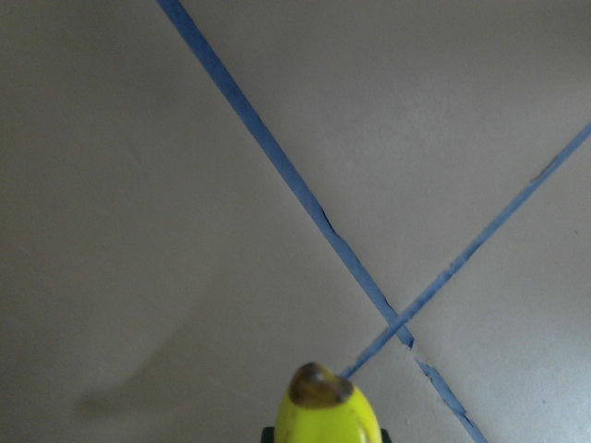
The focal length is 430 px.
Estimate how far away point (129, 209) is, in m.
0.237
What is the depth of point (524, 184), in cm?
34.8
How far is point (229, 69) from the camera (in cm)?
24.2
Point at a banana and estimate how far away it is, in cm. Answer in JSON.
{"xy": [323, 410], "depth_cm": 11.6}
